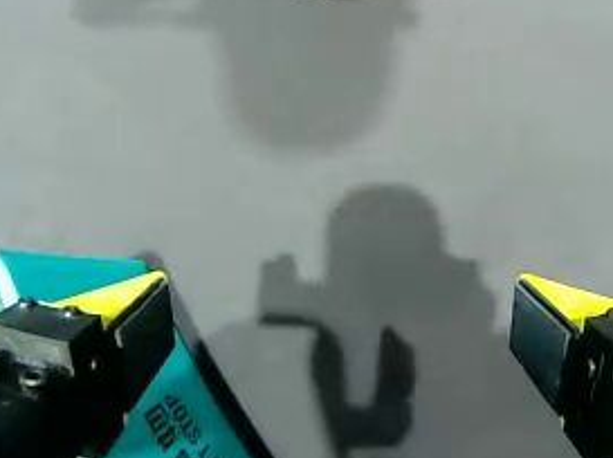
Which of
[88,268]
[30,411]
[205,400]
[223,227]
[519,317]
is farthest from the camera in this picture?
[223,227]

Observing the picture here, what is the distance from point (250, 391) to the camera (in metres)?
0.284

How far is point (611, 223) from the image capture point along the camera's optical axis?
10.70 inches

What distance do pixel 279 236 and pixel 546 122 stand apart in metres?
0.188

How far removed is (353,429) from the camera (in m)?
0.279

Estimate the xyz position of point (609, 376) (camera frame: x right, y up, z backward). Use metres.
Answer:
(0.051, -0.029, -0.069)

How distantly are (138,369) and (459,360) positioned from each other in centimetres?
22.4

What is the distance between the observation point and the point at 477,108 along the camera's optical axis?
0.284 metres

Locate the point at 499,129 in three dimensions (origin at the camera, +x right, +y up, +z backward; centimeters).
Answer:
(12.3, 6.1, -28.1)

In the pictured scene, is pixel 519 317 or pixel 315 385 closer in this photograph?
pixel 519 317

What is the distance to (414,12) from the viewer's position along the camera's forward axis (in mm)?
290

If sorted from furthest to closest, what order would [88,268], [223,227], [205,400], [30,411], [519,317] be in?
[223,227] > [205,400] > [88,268] > [519,317] > [30,411]

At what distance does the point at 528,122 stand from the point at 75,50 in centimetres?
32.7

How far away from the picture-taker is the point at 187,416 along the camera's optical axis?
23.3cm

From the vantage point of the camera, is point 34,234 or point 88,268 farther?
point 34,234

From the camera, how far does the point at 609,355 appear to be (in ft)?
0.227

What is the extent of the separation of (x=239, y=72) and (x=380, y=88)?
93mm

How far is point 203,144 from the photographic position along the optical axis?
29.5cm

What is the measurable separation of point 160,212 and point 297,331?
0.367 ft

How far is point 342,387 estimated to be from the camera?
28.1 cm

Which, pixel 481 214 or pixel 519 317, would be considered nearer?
pixel 519 317

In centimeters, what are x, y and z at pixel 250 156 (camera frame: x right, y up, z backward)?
(-3.5, 4.5, -29.3)

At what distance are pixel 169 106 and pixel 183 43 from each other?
0.150ft
